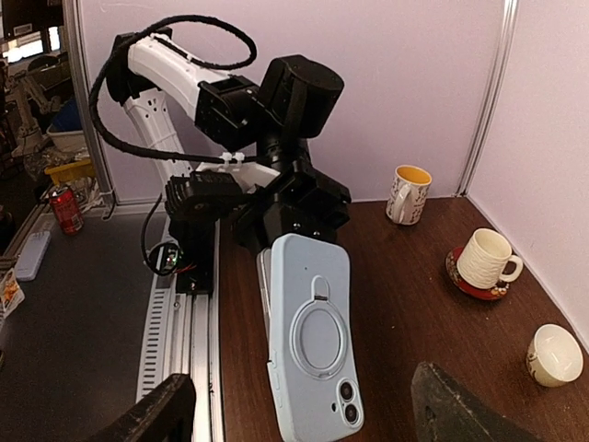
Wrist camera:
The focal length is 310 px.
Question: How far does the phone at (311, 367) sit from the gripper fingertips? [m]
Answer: Approximately 0.108 metres

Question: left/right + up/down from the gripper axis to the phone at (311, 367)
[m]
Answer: Right: 0.006 metres, down: 0.080 metres

